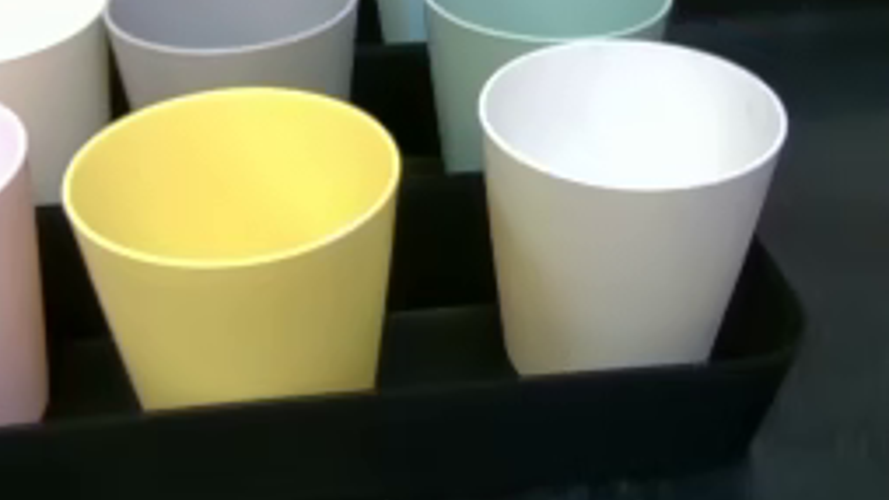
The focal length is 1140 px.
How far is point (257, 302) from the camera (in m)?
0.240
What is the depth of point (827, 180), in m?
0.411
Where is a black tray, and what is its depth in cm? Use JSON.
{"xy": [463, 431], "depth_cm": 27.2}
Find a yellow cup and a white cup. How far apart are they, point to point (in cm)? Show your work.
Yellow cup: pixel (232, 190), depth ≈ 30.1 cm
White cup: pixel (635, 127), depth ≈ 30.6 cm
Difference across the image ≈ 10.9 cm
Depth difference = 30.6 − 30.1 = 0.5 cm
Distance = √(difference across the image² + depth difference²) = √(10.9² + 0.5²) = 10.9 cm
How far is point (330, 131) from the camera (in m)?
0.287
